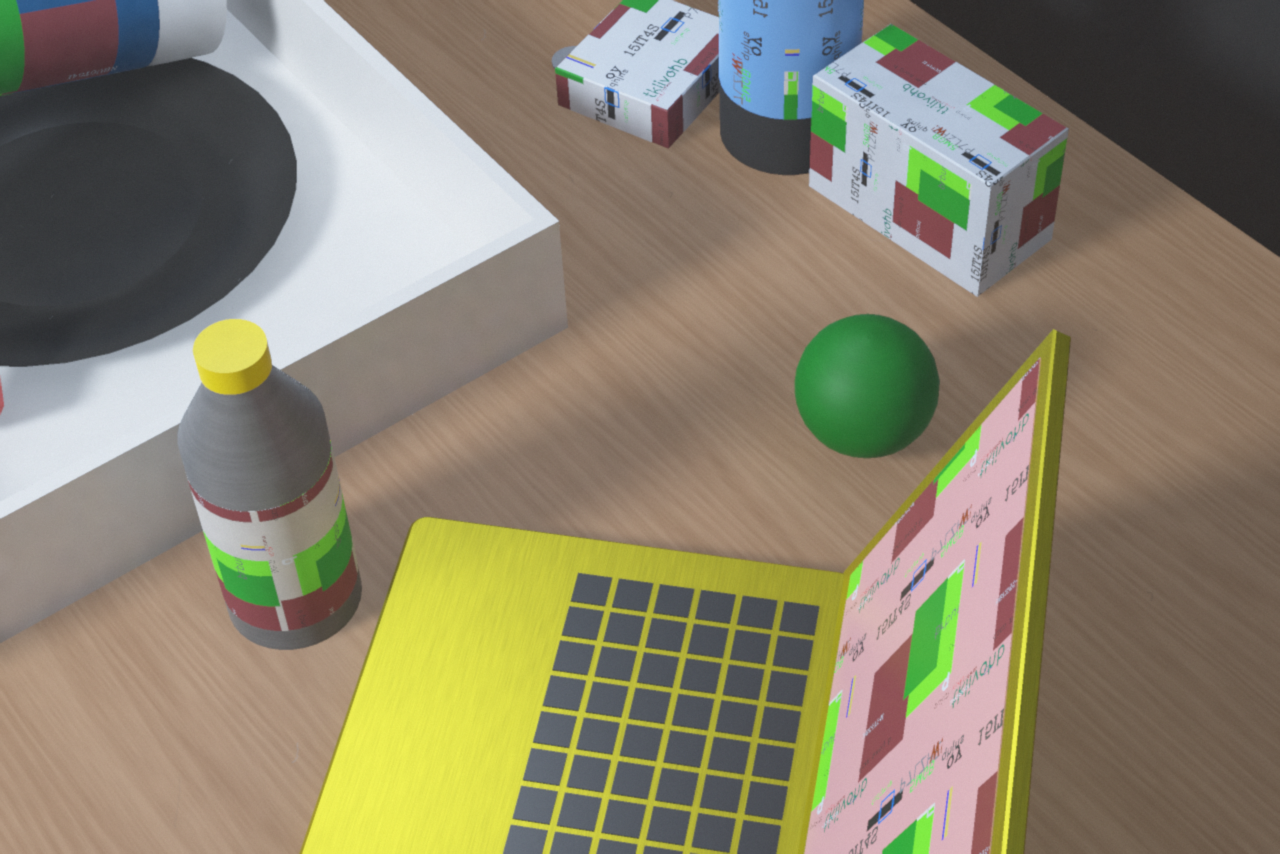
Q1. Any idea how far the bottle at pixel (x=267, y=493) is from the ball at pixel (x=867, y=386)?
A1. 28.0 cm.

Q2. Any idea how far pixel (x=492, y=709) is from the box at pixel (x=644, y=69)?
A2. 41.4 cm.

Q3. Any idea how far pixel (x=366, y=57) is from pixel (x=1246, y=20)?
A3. 51.0 cm.

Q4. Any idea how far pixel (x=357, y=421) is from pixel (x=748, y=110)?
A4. 27.6 cm.

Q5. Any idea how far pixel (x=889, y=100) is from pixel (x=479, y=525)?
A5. 30.4 cm.

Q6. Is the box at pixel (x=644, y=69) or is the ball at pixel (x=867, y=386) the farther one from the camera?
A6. The box.

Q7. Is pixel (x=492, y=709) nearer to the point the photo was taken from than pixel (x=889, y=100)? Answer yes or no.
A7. Yes.

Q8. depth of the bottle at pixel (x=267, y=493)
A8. 89.1 cm.

